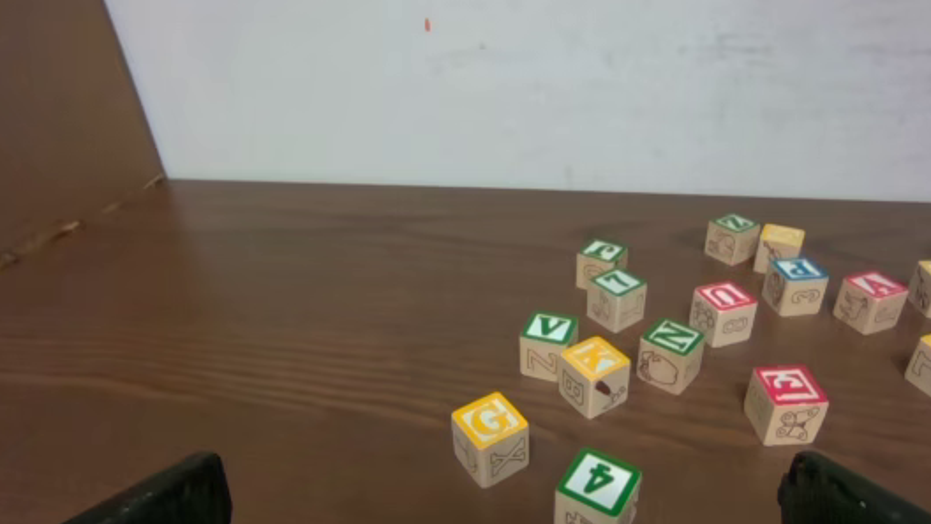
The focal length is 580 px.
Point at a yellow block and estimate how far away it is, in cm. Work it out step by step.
Pixel: (489, 420)
Endpoints: (464, 431), (513, 408)
Size in the image = sqrt((513 - 464)**2 + (431 - 408)**2) = 54 px
Actual size ~ 2.8 cm
Distance = focal length * actual size / size in the image = 580 * 2.8 / 54 = 30.1 cm
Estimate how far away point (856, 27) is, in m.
0.496
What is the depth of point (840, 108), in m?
0.532
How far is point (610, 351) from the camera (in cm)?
33.4
